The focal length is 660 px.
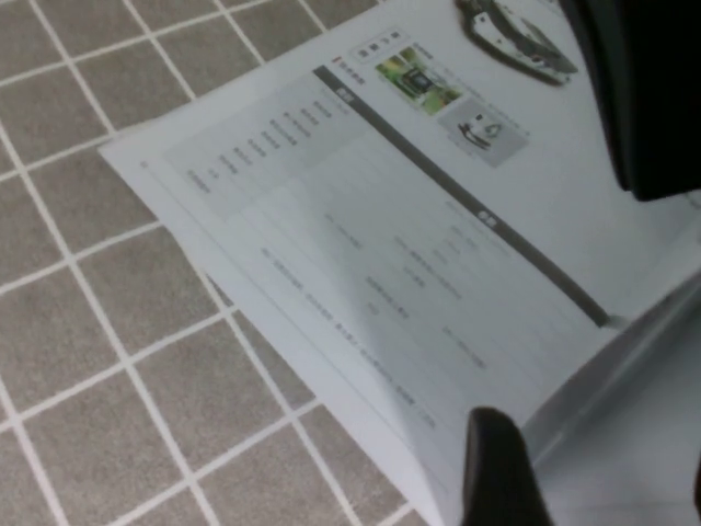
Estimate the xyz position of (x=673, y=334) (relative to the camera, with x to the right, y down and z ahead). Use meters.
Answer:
(0.132, 0.023, 0.272)

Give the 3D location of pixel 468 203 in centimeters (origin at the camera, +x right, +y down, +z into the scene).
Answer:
(5.2, -3.2, 28.6)

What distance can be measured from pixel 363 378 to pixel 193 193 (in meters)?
0.10

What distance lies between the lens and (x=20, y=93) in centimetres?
28.2

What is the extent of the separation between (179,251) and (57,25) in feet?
0.42

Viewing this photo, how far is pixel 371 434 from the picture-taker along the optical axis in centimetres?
23.4

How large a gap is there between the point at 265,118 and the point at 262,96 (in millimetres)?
13

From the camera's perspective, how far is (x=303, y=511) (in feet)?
0.74

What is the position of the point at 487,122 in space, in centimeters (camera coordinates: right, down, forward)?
(6.4, -7.1, 30.7)

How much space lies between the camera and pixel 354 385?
0.788ft

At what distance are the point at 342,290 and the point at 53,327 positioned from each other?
106mm

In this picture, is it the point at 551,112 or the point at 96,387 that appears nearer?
the point at 96,387

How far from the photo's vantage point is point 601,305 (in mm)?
271

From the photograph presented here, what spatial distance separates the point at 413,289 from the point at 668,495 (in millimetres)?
116

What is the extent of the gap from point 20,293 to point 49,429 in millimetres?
53

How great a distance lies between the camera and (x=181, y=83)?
0.972ft

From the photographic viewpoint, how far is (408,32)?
0.33 meters

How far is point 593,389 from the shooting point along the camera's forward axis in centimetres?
25.6

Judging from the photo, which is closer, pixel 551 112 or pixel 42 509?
pixel 42 509

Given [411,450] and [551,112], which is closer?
[411,450]

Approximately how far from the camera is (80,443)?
0.23 m
